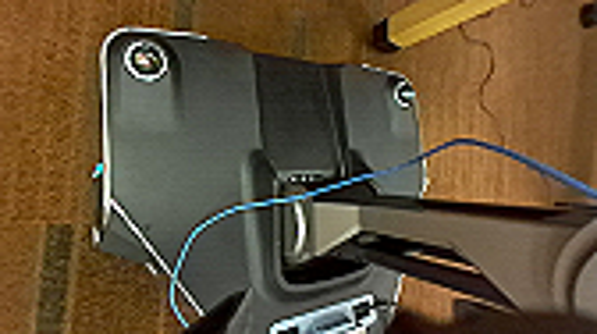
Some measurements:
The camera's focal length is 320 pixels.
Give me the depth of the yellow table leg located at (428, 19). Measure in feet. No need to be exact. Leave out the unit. 3
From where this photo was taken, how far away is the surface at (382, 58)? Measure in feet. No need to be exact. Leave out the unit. 4
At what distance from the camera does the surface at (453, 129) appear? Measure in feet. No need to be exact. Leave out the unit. 4
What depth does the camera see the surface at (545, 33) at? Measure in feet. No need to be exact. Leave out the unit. 6
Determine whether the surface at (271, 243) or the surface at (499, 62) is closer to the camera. surface at (271, 243)
